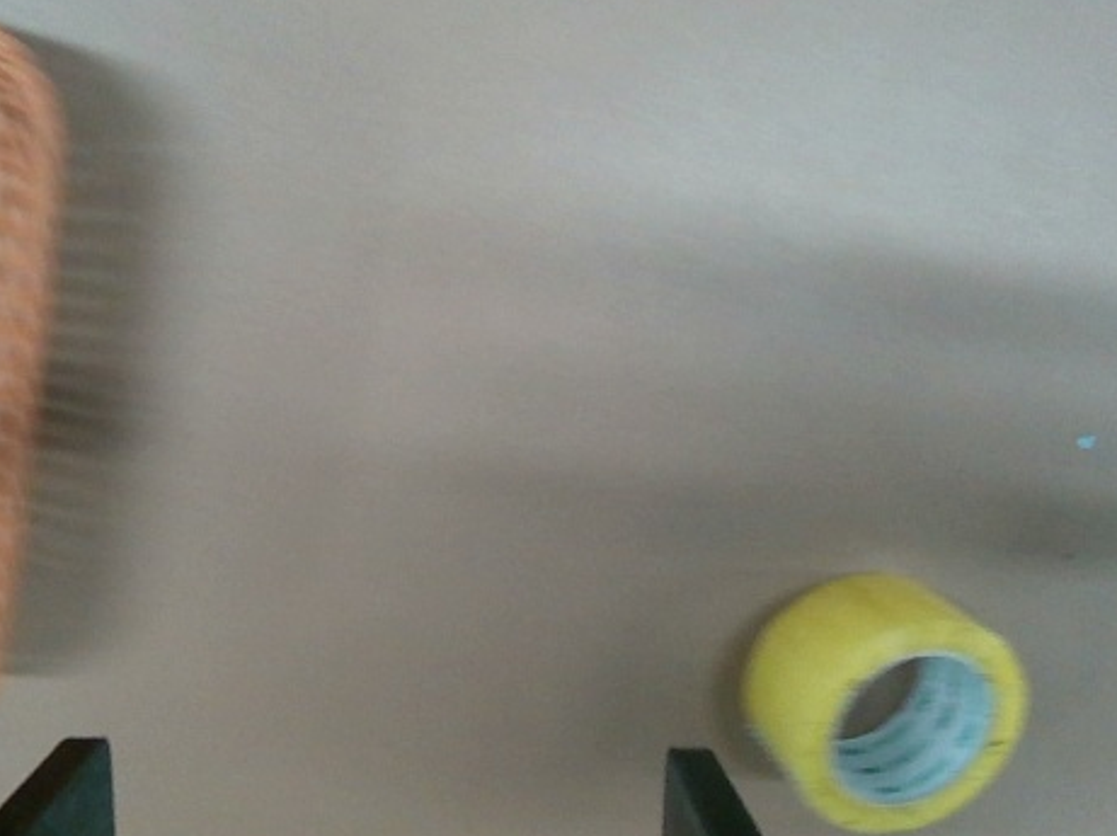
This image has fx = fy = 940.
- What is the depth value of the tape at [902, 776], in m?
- About 0.437 metres.
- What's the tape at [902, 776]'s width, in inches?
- Looks like 4.1 inches.
